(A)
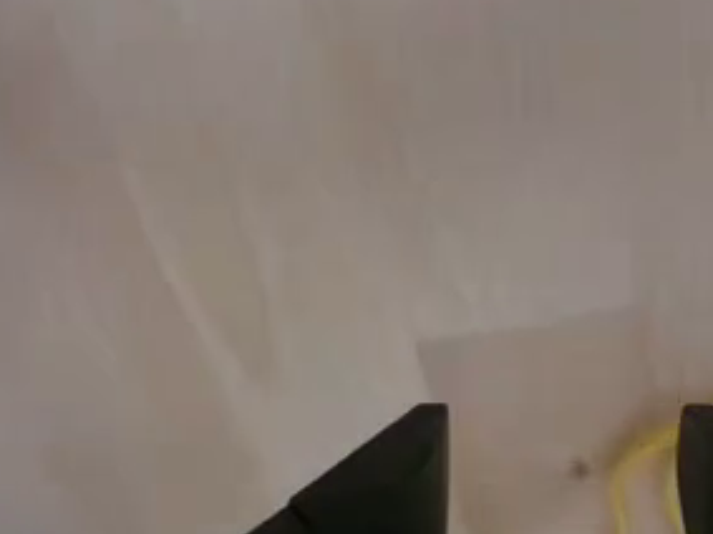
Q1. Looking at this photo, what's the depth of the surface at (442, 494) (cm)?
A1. 9.0 cm

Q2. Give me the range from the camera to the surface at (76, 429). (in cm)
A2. 19.8 cm

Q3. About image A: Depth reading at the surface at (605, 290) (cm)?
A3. 15.5 cm

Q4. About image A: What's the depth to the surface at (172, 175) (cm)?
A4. 16.3 cm

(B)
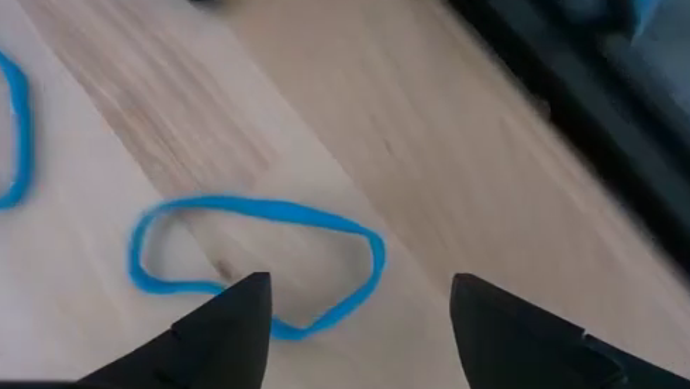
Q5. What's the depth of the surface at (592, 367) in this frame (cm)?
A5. 6.4 cm

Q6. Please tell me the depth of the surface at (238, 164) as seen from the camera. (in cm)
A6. 13.2 cm

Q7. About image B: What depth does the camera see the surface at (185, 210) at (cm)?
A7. 13.3 cm

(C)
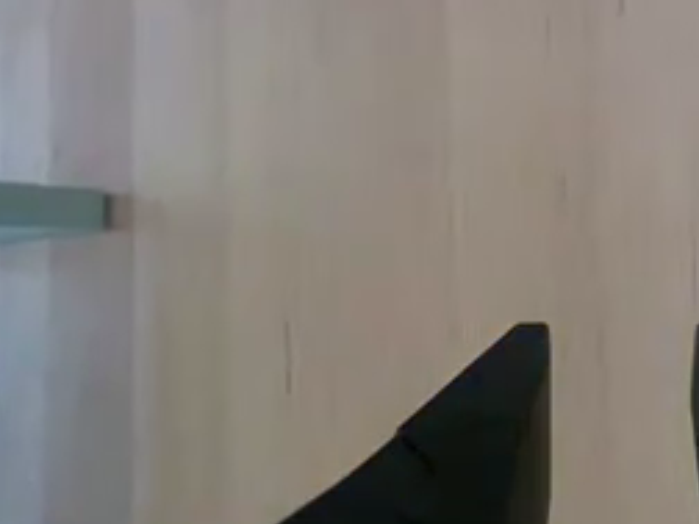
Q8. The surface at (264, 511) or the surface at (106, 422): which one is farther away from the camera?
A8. the surface at (106, 422)

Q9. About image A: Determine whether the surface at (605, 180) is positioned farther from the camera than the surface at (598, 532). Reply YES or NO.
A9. NO

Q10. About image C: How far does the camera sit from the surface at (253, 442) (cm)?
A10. 32.0 cm

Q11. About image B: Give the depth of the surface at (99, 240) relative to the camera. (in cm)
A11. 13.4 cm

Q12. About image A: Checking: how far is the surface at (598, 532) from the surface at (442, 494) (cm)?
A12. 11.0 cm

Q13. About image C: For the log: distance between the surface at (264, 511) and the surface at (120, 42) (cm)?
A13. 18.6 cm

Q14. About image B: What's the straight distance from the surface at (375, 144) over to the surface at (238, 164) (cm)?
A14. 4.0 cm

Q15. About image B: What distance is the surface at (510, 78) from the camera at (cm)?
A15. 12.8 cm

